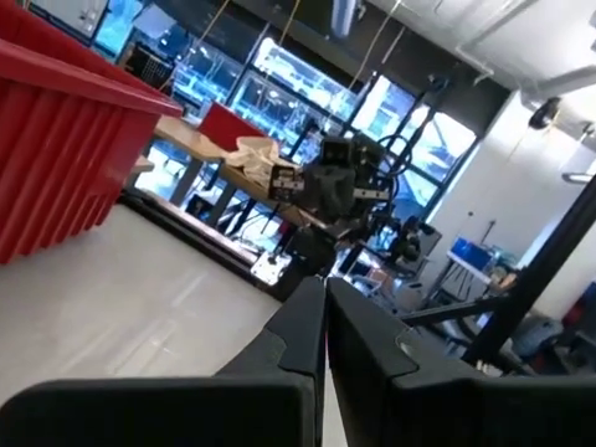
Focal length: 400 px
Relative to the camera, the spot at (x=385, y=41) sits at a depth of 180.9 inches.
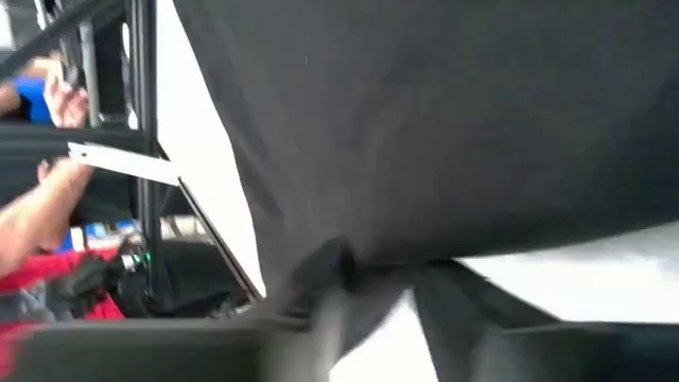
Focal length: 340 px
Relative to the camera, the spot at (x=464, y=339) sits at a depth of 2.5 inches.
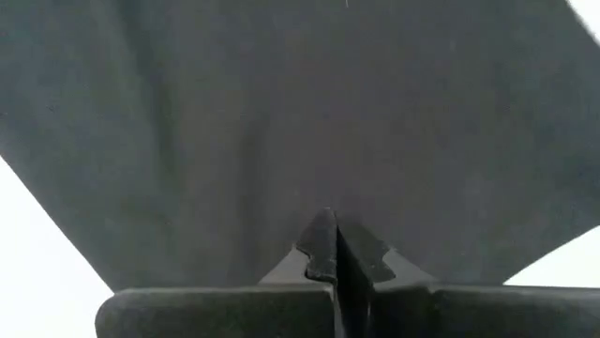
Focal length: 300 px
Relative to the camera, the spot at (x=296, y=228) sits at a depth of 5.9 inches.
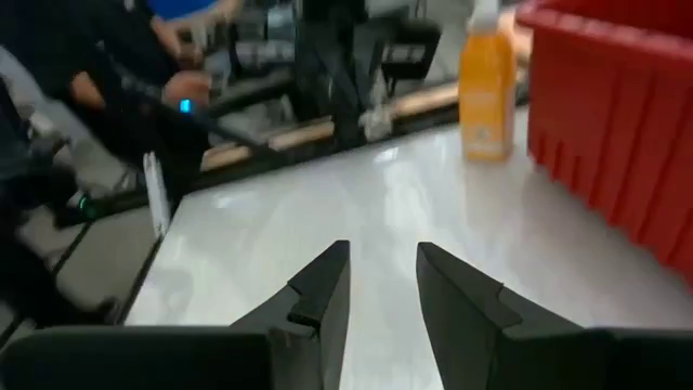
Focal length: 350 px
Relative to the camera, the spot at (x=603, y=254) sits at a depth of 15.5 inches.
